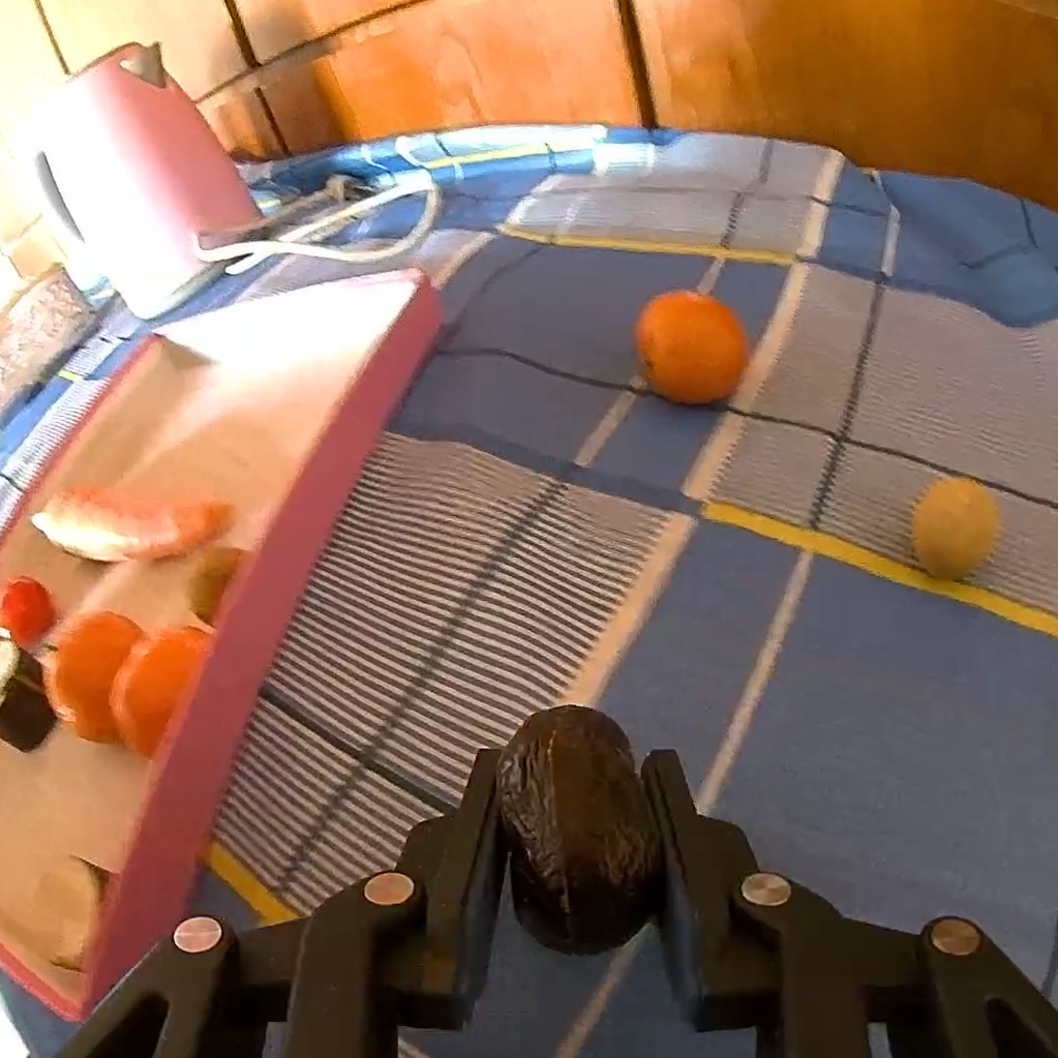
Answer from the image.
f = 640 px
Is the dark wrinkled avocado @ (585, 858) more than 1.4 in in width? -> No.
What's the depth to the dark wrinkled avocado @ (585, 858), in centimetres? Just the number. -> 9.0
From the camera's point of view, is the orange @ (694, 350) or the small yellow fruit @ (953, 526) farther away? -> orange
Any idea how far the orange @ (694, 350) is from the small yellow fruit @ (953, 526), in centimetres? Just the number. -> 9.9
